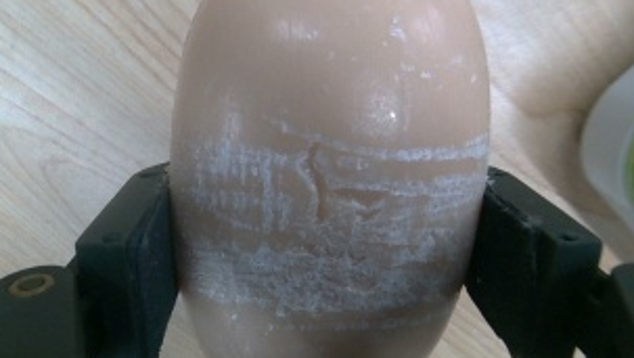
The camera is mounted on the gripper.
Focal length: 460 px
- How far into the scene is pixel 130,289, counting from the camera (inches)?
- 2.7 inches
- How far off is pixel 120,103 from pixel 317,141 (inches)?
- 3.5 inches
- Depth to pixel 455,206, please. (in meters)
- 0.079 meters
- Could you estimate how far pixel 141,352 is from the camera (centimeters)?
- 7.1 centimeters
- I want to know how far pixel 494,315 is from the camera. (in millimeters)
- 86 millimeters
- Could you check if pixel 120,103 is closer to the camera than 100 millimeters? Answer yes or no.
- No
